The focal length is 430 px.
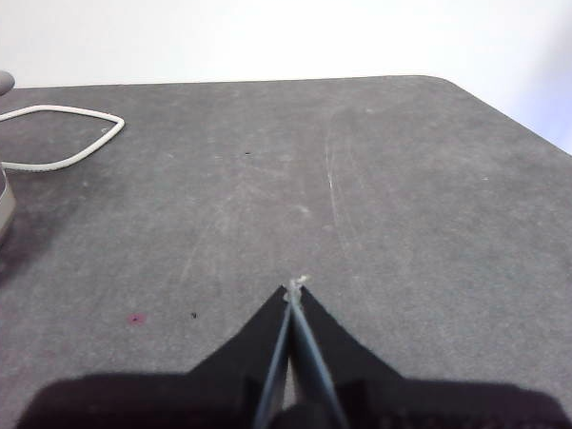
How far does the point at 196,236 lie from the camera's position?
35.8cm

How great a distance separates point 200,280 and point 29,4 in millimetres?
561

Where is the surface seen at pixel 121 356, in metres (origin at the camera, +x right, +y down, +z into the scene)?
(-0.097, 0.084, 0.257)

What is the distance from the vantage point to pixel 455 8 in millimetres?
710

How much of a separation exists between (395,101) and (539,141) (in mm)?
212

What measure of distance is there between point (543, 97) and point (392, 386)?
949mm

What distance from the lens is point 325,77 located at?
752mm

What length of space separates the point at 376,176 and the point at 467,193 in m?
0.092

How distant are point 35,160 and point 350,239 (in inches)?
13.87

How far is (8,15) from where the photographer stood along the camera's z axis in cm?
63.0

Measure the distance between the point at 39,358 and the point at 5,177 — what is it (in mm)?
153

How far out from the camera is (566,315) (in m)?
0.287

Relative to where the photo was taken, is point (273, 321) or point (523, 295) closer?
point (273, 321)

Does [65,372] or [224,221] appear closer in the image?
[65,372]

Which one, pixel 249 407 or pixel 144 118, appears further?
pixel 144 118

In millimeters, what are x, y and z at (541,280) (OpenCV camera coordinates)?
(190, 49, 317)

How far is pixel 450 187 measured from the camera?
43.3 centimetres

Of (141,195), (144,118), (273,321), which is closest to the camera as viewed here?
(273,321)

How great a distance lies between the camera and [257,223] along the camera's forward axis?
0.376 meters

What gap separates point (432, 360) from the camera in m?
0.256

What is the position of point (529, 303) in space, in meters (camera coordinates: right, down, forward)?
(0.170, 0.062, 0.296)

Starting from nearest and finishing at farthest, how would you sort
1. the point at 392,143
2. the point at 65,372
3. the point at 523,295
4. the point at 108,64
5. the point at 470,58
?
1. the point at 65,372
2. the point at 523,295
3. the point at 392,143
4. the point at 108,64
5. the point at 470,58

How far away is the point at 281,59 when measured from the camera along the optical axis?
72.0cm
